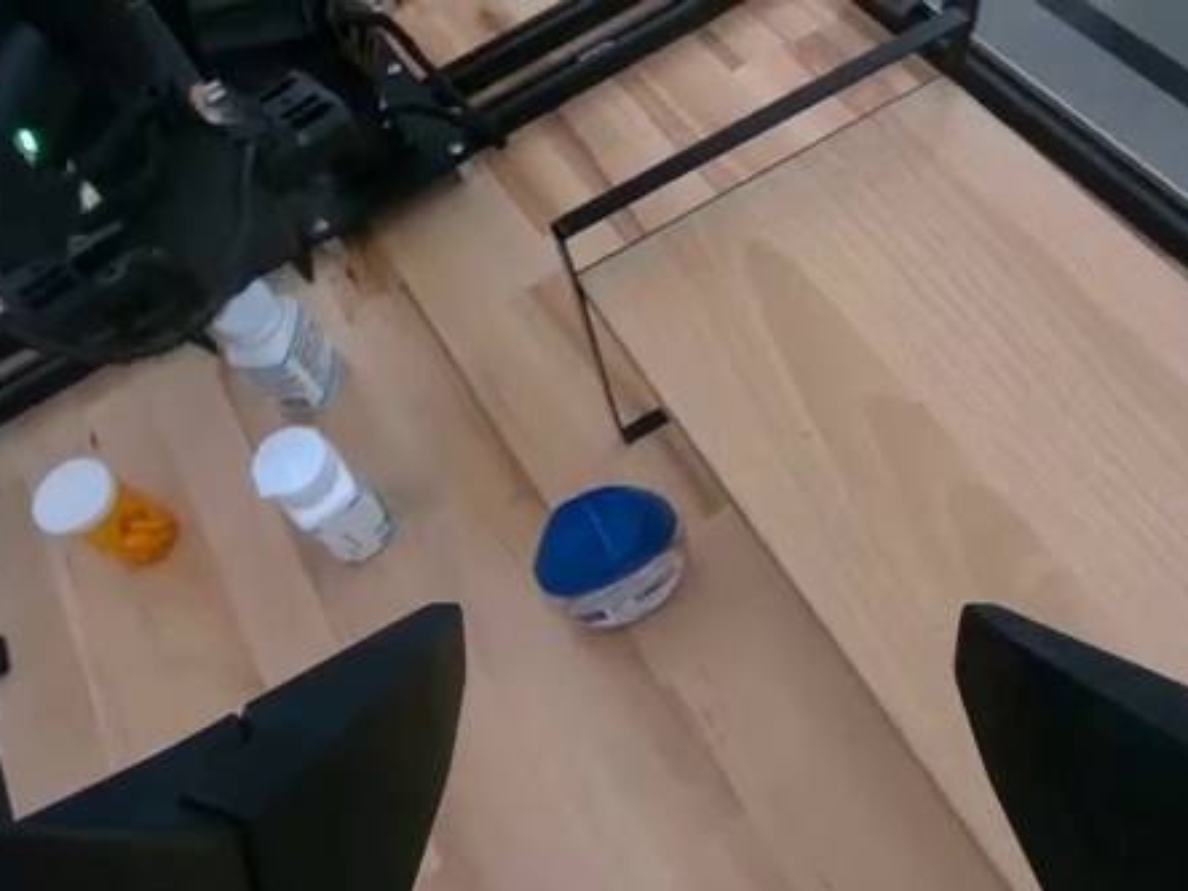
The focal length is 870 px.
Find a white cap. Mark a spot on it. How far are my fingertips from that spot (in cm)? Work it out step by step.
Where the fingertips would meet: pixel (721, 635), depth ≈ 10.9 cm
White cap: pixel (76, 490), depth ≈ 47.2 cm
Ahead = object depth - fingertip depth = 47.2 - 10.9 = 36.3 cm
Right of the fingertips ≈ -31.7 cm
Down from the fingertips ≈ -1.6 cm
Straight-line distance = √(ahead² + right² + down²) = √(36.3² + (-31.7)² + (-1.6)²) = 48.2 cm
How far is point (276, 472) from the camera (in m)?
0.434
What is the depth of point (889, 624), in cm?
29.5
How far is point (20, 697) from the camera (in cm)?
49.8
